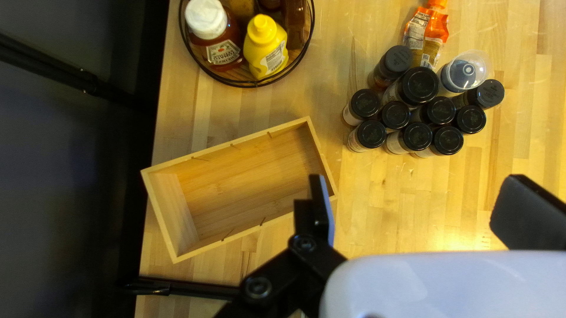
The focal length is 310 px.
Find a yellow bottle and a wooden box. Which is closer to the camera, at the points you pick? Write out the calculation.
Yellow bottle: at (266, 54), depth ≈ 45.2 cm
Wooden box: at (225, 189), depth ≈ 57.2 cm
Compare the depths: 45.2 < 57.2
Closer: yellow bottle
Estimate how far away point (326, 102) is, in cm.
58.1
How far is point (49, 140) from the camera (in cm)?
53.5
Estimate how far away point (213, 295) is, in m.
0.557
